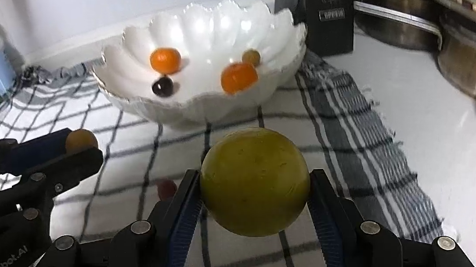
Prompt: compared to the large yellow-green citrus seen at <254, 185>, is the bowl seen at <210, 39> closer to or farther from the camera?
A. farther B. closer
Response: A

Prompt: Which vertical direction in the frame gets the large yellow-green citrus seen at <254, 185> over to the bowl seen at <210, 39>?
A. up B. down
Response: A

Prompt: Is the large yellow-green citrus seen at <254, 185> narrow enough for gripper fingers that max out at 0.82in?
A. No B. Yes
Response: A

